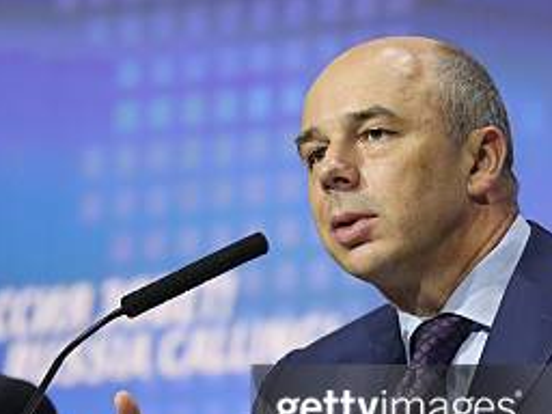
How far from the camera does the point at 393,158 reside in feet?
21.6

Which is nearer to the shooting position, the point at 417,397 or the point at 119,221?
the point at 417,397

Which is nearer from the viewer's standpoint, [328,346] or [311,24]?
[328,346]

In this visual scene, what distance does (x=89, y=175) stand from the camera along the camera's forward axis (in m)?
9.23

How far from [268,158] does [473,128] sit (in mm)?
2204

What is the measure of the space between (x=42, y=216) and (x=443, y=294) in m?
2.85

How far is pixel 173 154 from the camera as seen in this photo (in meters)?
9.03

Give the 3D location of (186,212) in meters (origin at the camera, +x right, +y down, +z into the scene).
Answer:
(-0.18, 0.01, 8.96)

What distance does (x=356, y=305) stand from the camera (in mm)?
8656

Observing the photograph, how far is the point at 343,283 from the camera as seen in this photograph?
28.6 feet

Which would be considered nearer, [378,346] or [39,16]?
[378,346]

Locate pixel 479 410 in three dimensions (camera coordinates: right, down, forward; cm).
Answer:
(27, 27, 614)

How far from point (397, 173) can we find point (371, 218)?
0.08 meters

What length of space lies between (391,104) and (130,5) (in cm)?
271

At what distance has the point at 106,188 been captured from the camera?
9.17 metres

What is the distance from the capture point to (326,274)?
8.74m

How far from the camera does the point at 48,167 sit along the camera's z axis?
934cm

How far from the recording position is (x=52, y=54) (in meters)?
9.42

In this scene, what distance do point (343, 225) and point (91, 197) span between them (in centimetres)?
264

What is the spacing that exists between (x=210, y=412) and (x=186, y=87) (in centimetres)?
68

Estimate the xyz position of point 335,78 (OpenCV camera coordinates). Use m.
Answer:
(0.09, -0.19, 6.73)
